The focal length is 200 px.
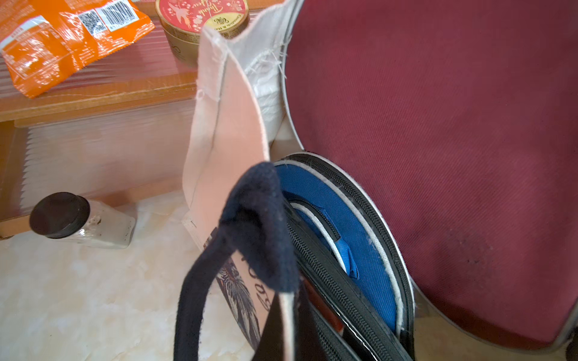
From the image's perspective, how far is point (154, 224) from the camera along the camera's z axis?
11.96 inches

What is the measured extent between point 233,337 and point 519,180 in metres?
0.314

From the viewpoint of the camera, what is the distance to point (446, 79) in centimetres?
11.6

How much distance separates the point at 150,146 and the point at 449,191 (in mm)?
406

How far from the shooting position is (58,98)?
18.9cm

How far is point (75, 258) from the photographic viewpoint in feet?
0.901

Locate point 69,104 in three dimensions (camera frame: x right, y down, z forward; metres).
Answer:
(-0.203, -0.064, 0.189)

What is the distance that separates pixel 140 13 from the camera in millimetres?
211

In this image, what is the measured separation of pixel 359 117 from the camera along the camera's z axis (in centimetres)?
12.9

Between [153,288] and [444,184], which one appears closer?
[444,184]

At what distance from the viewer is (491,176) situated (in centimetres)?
10.9

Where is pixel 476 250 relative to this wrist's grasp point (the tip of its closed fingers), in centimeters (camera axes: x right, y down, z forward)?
(11.1, -1.0, 2.1)

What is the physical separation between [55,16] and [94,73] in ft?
0.148

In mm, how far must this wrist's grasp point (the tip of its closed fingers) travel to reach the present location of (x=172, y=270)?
257

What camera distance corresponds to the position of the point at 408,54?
0.397ft

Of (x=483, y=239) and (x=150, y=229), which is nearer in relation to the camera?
(x=483, y=239)

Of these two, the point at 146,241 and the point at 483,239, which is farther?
the point at 146,241

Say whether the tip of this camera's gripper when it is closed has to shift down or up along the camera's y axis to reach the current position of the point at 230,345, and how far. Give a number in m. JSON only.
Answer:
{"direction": "down", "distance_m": 0.153}

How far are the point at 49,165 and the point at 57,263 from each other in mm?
147

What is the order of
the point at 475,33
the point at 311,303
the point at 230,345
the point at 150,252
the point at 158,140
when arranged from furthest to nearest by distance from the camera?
1. the point at 158,140
2. the point at 150,252
3. the point at 230,345
4. the point at 475,33
5. the point at 311,303

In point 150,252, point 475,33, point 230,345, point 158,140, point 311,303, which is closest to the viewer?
point 311,303

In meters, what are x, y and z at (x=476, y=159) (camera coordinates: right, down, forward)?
(0.105, -0.009, 0.111)

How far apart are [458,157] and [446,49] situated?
59 mm

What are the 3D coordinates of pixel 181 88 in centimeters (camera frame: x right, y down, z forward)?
(-11.2, -8.9, 21.7)

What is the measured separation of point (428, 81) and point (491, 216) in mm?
79

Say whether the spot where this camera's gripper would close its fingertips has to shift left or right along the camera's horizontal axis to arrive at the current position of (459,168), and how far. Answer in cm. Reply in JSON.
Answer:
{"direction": "right", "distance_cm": 9.8}

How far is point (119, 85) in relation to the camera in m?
0.203
